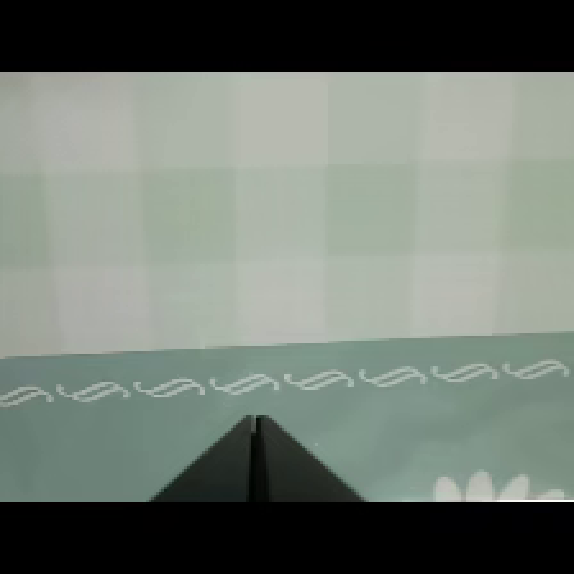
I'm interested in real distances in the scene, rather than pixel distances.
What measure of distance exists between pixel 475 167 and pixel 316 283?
8.8 centimetres

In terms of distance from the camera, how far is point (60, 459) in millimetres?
294

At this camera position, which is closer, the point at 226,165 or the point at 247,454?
the point at 247,454

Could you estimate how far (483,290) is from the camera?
0.931ft

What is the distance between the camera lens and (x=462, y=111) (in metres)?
0.26

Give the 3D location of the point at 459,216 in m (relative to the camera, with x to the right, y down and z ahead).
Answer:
(0.097, -0.047, 0.272)

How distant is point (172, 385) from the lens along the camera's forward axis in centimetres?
28.7

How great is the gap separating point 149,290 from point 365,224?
0.339ft

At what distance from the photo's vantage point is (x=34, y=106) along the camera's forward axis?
0.809ft

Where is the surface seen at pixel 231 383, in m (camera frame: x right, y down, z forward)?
(-0.009, 0.032, 0.289)

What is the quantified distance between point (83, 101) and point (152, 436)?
0.16 meters

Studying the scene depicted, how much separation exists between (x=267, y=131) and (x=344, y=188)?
42mm

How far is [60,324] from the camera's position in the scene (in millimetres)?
273

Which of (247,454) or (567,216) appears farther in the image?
(567,216)

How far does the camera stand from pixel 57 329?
273 millimetres

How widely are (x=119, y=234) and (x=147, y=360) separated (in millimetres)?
61

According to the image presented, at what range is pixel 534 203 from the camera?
273 mm

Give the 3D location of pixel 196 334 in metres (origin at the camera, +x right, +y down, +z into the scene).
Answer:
(-0.025, 0.007, 0.279)

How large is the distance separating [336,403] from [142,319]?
0.11 meters

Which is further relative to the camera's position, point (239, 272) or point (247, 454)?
point (239, 272)

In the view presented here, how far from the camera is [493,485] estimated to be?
1.049 ft
